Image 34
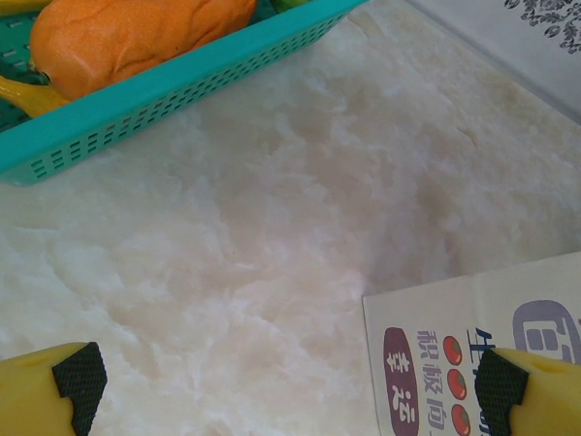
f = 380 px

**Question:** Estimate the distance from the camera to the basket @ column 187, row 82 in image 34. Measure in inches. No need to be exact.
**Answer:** 7

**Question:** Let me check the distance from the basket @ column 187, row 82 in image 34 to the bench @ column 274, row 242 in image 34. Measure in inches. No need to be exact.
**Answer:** 5

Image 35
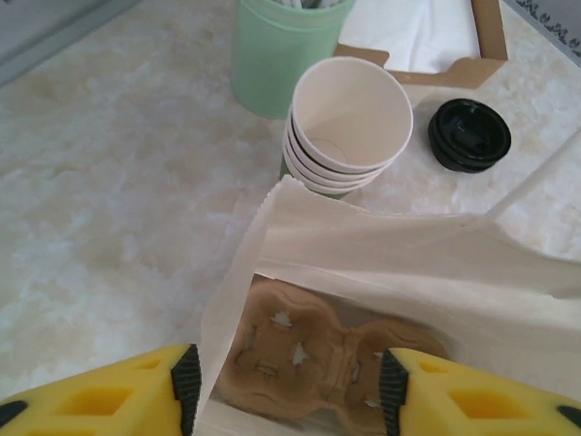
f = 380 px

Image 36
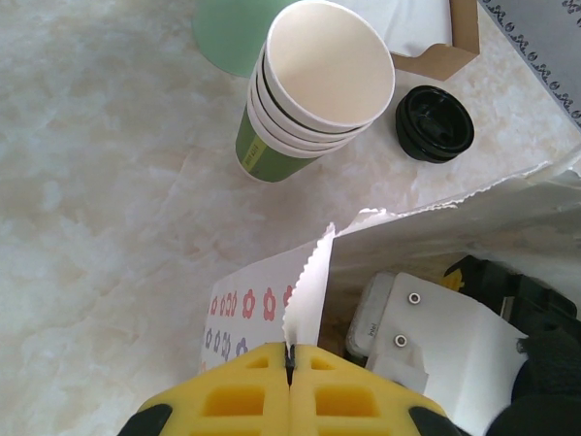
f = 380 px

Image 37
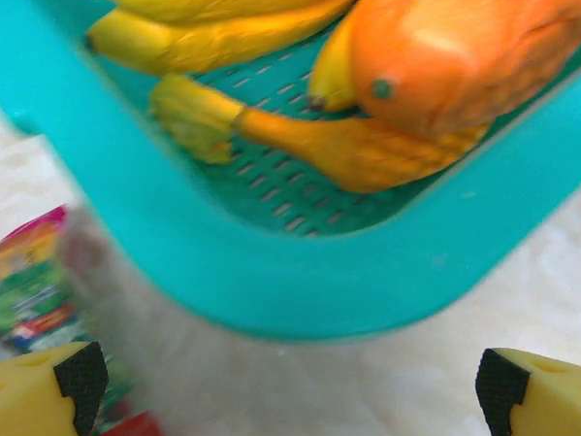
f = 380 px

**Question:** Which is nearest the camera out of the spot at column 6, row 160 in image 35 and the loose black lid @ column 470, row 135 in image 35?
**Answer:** spot at column 6, row 160 in image 35

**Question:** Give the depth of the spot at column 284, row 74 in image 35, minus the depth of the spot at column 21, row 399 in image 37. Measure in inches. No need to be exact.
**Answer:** 12

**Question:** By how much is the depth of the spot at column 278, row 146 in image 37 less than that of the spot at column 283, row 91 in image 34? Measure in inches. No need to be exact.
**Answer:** 7

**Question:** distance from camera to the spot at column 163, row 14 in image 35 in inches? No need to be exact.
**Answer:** 18

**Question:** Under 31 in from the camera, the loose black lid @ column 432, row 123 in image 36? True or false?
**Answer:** true

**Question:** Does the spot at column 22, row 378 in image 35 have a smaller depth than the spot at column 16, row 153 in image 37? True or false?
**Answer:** false

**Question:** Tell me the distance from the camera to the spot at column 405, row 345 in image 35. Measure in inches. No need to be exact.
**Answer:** 13

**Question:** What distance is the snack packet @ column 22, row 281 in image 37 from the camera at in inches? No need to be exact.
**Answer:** 5

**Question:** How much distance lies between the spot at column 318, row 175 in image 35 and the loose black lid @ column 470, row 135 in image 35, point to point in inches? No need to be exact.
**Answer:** 10

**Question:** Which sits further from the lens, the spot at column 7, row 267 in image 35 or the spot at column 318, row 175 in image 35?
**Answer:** spot at column 7, row 267 in image 35

